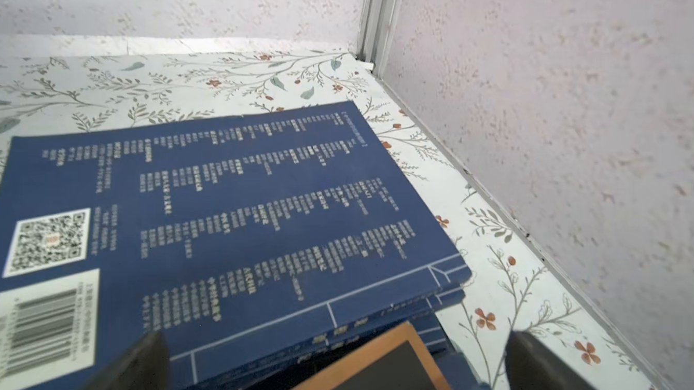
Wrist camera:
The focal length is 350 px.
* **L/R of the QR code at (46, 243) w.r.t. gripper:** left
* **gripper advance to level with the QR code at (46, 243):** 5.3 centimeters
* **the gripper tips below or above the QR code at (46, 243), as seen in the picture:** below
